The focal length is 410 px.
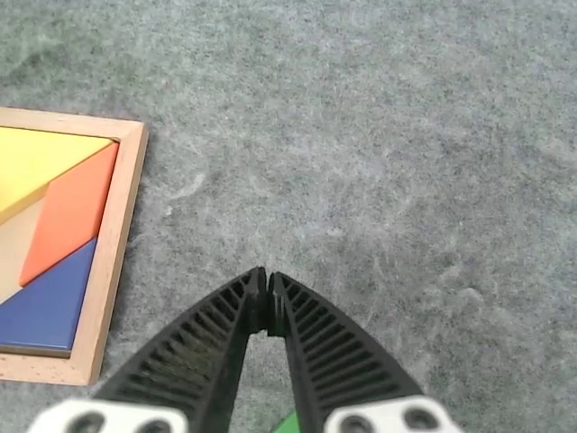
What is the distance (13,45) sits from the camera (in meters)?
0.225

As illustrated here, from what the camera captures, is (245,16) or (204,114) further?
(245,16)

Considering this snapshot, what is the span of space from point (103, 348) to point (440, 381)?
0.490 feet

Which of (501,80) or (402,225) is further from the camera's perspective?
(501,80)

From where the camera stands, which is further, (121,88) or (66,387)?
(121,88)

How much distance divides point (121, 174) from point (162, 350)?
127 mm

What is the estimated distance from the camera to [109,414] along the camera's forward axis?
0.073 metres

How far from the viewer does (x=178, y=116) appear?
0.217m

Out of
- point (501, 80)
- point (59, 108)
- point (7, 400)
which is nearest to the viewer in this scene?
point (7, 400)

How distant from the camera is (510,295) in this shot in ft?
0.648

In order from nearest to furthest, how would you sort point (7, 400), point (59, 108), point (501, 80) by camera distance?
1. point (7, 400)
2. point (59, 108)
3. point (501, 80)

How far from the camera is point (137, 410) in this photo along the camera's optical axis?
0.074 meters

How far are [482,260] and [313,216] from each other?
87 millimetres

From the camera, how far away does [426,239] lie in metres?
0.204

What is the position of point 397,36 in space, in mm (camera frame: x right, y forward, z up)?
(60, 245, 108)

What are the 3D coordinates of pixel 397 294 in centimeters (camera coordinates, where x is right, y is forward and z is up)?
(4.8, 19.4, -3.7)

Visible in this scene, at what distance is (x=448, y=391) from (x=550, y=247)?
0.091 m

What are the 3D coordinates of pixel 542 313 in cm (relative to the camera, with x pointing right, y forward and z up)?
(11.8, 19.6, -4.6)

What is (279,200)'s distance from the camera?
206 mm

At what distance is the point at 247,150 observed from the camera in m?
0.213

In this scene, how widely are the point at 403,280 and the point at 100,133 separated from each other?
0.165 m

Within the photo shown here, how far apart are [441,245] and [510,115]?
3.62 inches

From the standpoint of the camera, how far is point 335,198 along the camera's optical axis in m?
0.208
